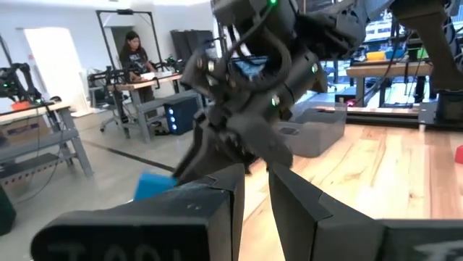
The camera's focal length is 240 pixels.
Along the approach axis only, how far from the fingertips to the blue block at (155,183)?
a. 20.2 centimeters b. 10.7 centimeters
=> b
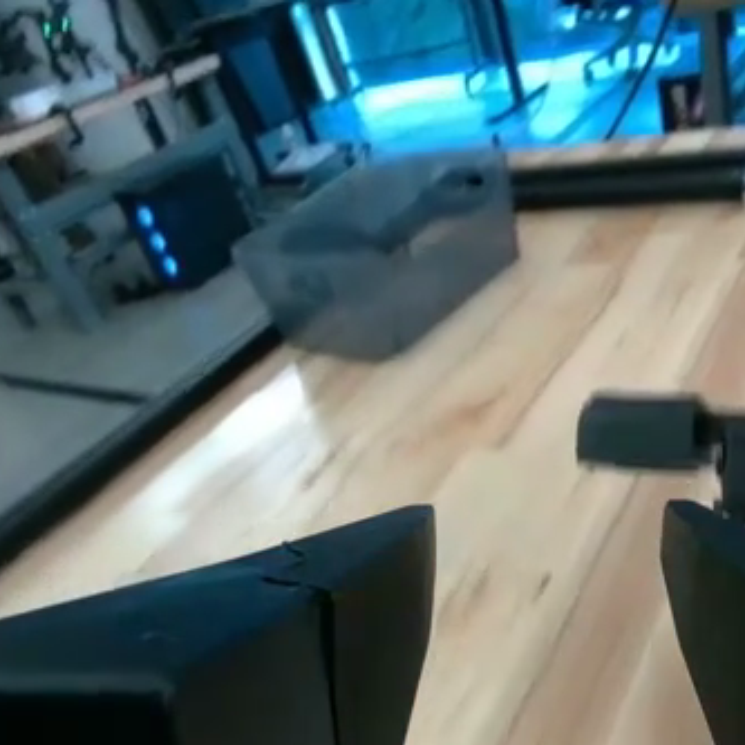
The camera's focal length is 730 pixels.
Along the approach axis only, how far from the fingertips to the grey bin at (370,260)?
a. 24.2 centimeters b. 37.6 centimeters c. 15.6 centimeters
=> b
